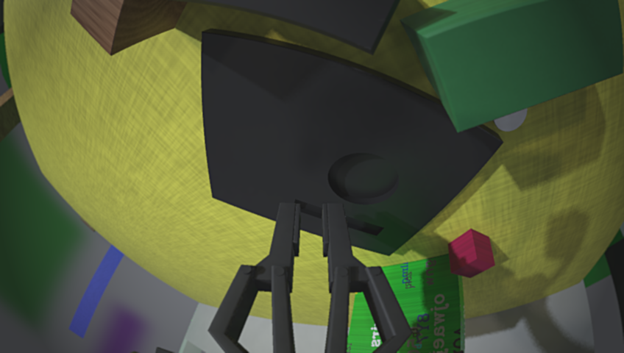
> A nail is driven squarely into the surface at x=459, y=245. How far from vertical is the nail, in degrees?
90 degrees
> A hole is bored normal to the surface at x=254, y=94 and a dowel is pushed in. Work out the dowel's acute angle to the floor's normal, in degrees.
0 degrees
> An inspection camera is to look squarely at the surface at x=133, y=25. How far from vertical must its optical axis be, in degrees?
90 degrees
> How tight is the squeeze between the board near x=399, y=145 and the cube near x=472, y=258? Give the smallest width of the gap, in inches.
1.8 inches
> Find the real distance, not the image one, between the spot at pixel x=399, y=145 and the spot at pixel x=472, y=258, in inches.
4.6 inches
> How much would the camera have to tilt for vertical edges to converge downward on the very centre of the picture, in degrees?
46 degrees
